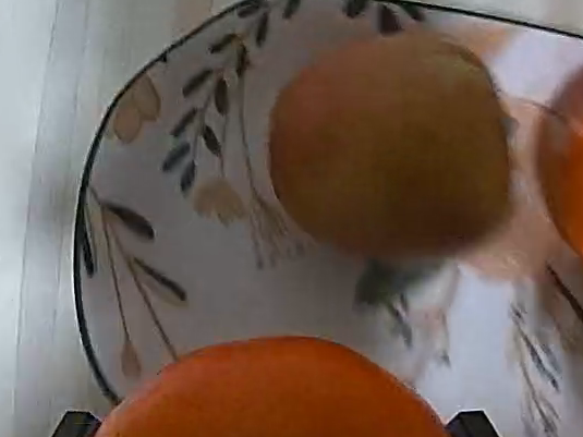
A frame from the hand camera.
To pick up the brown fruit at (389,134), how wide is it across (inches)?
Approx. 2.5 in
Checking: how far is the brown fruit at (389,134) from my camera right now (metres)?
Approx. 0.160 m
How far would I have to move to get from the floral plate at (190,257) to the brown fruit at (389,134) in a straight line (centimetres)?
Approx. 7.5 cm
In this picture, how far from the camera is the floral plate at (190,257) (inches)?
Approx. 8.0 in
